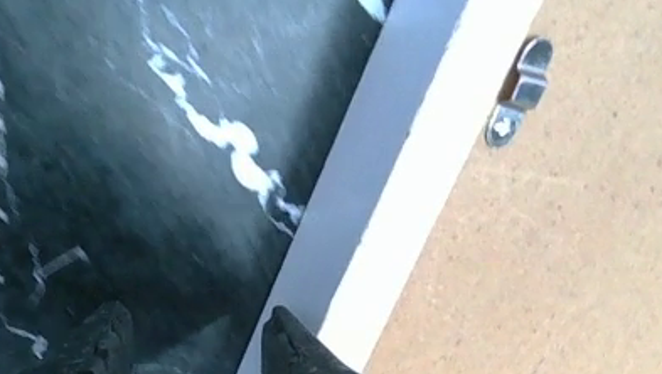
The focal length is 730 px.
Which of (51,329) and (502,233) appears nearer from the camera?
(51,329)

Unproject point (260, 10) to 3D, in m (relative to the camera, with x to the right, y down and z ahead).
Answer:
(-0.013, -0.032, 0.134)

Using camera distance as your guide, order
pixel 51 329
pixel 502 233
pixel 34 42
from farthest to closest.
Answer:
pixel 502 233
pixel 51 329
pixel 34 42

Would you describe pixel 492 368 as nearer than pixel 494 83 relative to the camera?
No

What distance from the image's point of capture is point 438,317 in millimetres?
186

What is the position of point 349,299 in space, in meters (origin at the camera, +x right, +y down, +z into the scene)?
(0.003, 0.022, 0.147)

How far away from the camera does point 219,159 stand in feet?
0.462

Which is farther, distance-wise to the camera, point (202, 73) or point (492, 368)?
point (492, 368)

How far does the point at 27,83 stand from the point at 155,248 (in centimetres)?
4.2

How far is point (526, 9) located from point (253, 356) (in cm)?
8.9

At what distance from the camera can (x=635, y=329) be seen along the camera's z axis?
0.741 feet

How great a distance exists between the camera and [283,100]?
143 millimetres

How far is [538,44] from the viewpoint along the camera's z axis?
161 mm

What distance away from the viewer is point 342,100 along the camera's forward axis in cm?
14.9

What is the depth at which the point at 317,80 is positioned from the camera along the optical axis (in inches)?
5.70

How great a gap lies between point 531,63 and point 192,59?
0.073 m

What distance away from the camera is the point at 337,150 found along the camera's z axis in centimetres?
15.1

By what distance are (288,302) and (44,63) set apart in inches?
2.75

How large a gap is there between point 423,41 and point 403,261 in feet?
0.141

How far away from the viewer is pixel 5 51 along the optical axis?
11.4cm

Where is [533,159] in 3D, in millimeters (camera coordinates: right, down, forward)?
(45, -6, 178)

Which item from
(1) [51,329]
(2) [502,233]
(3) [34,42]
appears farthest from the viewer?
(2) [502,233]

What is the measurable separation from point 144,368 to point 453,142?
0.258 ft
